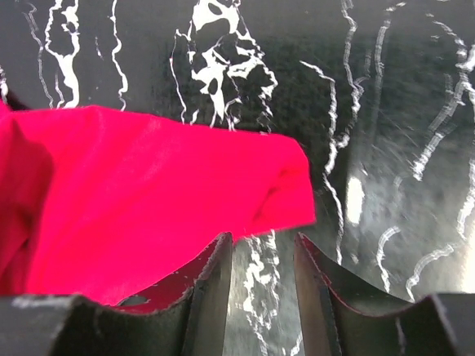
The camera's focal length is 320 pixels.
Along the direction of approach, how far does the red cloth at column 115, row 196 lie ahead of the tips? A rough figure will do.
Still 0.04 m.
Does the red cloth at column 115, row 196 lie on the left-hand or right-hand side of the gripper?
Left for the red cloth at column 115, row 196.
